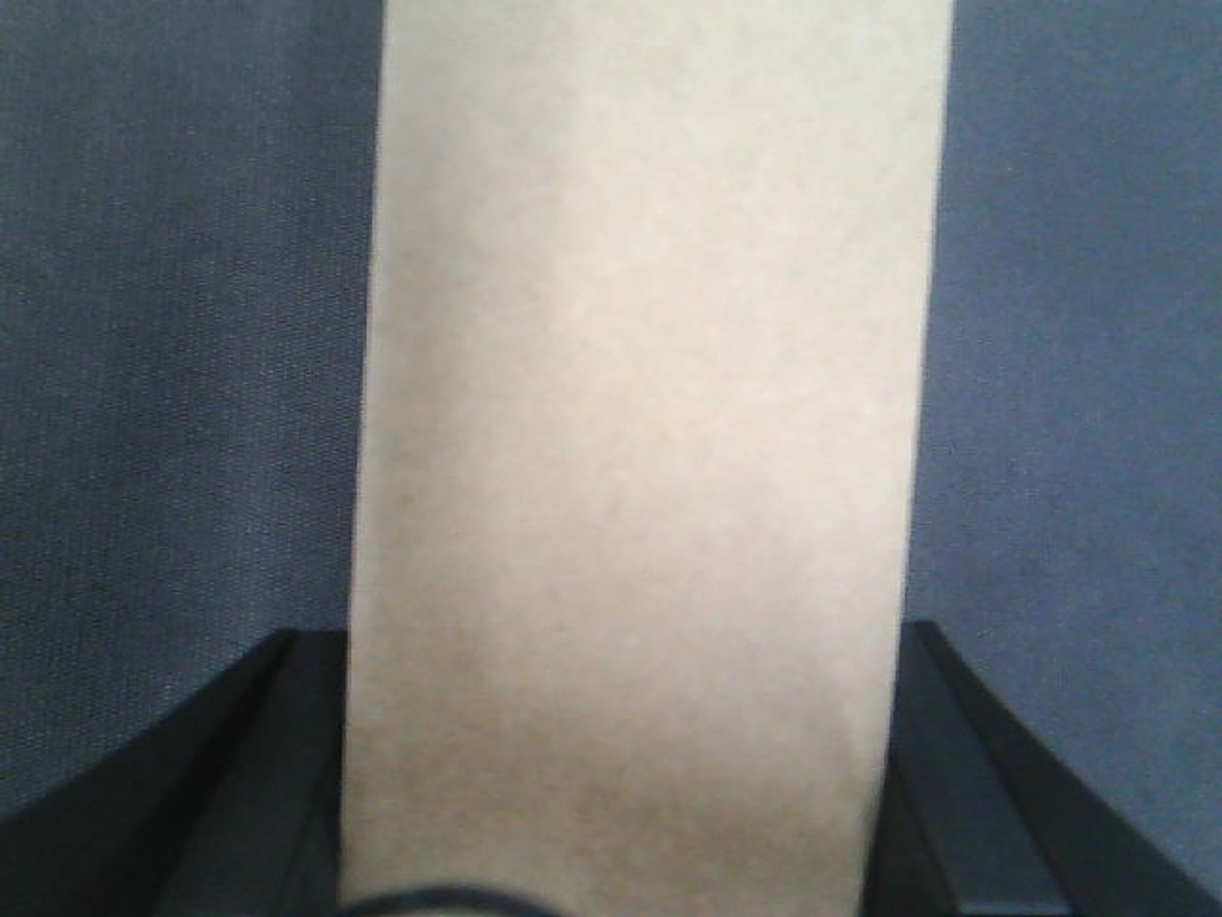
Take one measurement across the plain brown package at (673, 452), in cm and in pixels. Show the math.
Real size ≈ 4.9 cm
Opposite edges: (364, 435), (909, 466)
Size in pixels = √((909 − 364)² + (466 − 435)²) = 546 px
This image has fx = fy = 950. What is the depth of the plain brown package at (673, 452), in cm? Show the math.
Distance = focal length × real size / size in pixels = 950 × 4.9 / 546 = 8.5 cm
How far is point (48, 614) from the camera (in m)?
0.294
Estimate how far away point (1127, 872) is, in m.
0.067
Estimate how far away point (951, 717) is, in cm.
8.7
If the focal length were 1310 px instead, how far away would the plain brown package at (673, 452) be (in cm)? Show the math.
Distance = focal length × real size / size in pixels = 1310 × 4.9 / 546 = 11.8 cm
